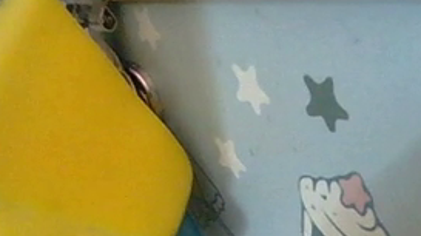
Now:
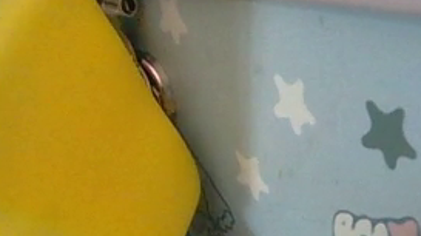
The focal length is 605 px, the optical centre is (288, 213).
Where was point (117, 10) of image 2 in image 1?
[100, 26]
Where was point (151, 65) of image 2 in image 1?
[137, 72]
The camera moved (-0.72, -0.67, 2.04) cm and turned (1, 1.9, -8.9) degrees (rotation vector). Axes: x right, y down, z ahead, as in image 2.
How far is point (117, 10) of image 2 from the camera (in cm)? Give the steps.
Match in image 1: (100, 26)
Lens distortion: small
Without the rotation = (100, 26) rotated by (-1, -1.9, 8.9) degrees = (110, 7)
Shift in x = 110 − 117 = -7 px, too small to triangulate
Estimated depth ≈ 8.6 cm
